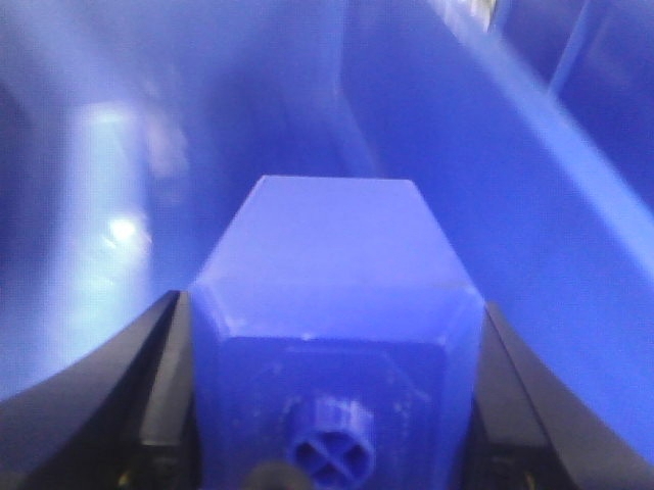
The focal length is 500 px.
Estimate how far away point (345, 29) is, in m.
0.43
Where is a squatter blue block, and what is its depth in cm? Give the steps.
Location: (337, 301)
Opposite edges: (194, 333), (478, 333)
Span in pixels = 478 − 194 = 284 px
Physical span ≈ 4.3 cm
Depth = focal length × physical span ÷ span in pixels = 500 × 4.3 ÷ 284 = 7.6 cm
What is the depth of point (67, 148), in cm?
42.8
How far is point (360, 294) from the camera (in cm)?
7.9
